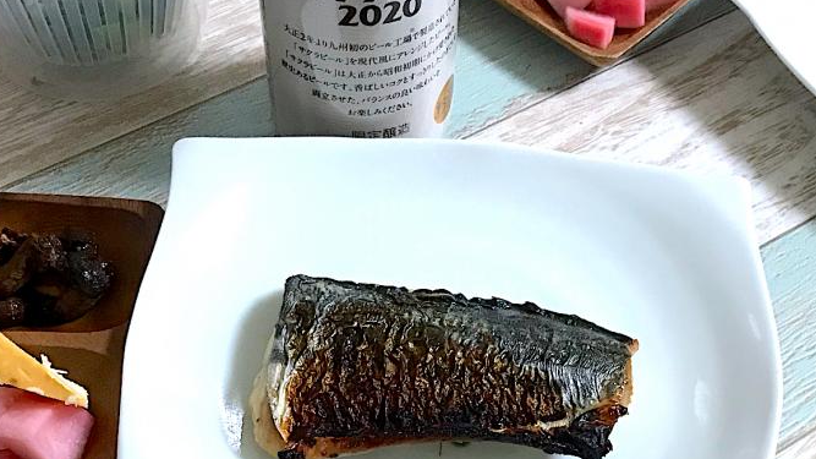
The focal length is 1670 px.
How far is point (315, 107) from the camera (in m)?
0.59
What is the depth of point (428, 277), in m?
0.58
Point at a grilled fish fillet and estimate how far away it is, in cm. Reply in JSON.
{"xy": [434, 372], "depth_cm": 54.0}
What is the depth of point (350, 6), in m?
0.55
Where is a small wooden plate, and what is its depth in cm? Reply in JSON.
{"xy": [64, 345], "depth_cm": 55.7}
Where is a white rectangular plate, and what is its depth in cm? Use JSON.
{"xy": [470, 251], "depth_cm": 58.9}
